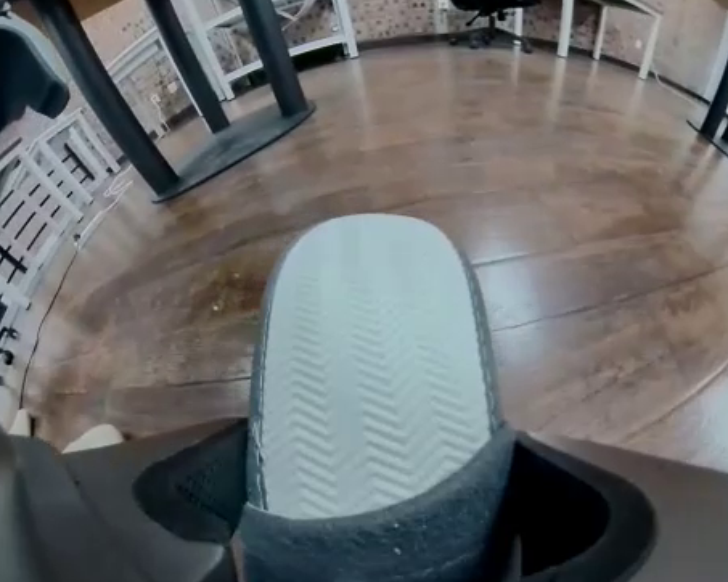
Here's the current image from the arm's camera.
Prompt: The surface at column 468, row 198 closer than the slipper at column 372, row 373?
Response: No

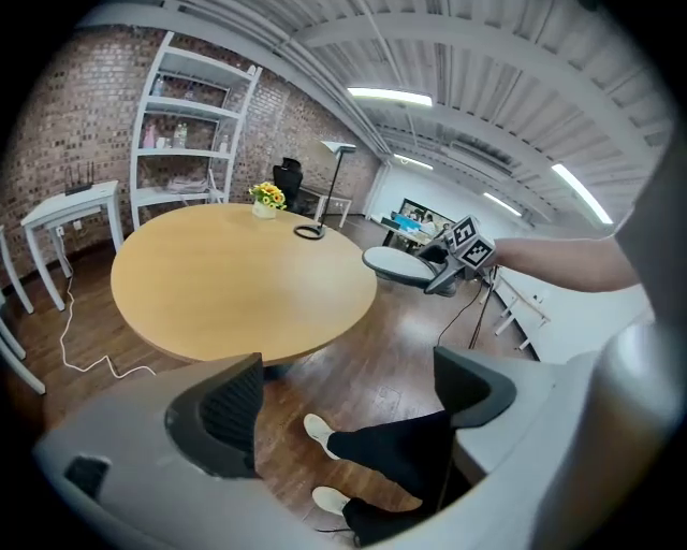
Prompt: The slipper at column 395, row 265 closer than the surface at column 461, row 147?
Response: Yes

